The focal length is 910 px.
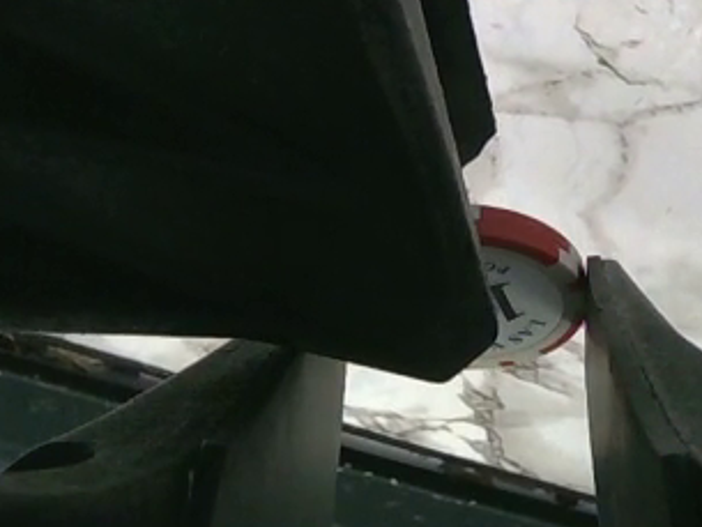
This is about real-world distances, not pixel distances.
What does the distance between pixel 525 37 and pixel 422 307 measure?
16.9 centimetres

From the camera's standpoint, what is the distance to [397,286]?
0.328ft

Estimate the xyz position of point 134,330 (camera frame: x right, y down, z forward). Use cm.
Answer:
(-2.1, 0.6, 9.7)

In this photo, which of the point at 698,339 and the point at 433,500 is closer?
the point at 698,339

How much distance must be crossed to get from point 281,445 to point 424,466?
1.019 ft

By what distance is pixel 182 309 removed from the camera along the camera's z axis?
0.327 ft

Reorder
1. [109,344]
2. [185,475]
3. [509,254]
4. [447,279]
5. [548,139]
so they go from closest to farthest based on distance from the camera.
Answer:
1. [185,475]
2. [447,279]
3. [509,254]
4. [548,139]
5. [109,344]

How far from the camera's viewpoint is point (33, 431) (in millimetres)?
403

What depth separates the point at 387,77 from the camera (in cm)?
7.6

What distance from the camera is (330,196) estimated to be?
8.9cm

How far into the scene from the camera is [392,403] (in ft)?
1.211

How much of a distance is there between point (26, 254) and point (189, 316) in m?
0.017

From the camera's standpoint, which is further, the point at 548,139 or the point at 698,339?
the point at 698,339

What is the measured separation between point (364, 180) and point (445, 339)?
28mm

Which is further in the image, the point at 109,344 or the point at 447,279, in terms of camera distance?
the point at 109,344

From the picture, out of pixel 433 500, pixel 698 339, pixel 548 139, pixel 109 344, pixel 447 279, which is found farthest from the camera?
pixel 433 500

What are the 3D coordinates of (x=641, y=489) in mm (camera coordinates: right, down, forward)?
(24, 19, 76)

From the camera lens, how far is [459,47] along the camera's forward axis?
0.126m

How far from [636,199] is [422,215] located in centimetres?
21.2

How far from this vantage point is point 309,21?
74 millimetres

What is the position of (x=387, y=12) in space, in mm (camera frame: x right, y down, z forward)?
(3, -19, 69)

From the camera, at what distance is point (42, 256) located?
93 millimetres
